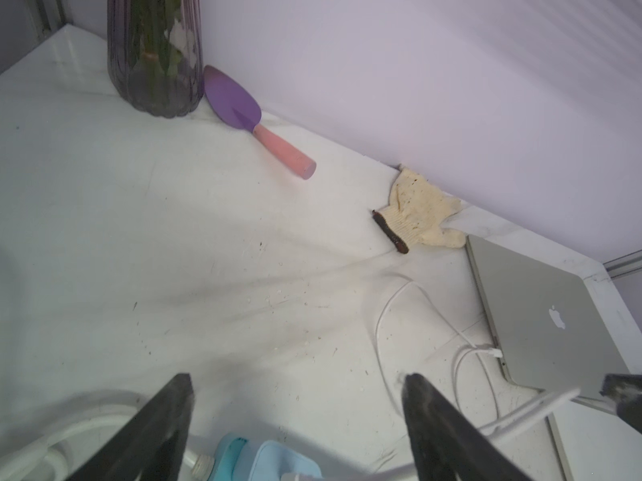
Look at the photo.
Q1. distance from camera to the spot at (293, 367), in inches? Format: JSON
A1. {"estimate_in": 10.0}

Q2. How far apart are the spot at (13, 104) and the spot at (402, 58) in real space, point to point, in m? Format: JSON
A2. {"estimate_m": 0.451}

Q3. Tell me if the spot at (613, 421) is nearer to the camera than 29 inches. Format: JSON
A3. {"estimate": true}

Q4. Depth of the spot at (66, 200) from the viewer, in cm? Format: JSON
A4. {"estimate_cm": 23.0}

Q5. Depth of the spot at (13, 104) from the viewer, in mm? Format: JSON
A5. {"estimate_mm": 248}

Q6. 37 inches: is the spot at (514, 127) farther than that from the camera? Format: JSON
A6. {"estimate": false}

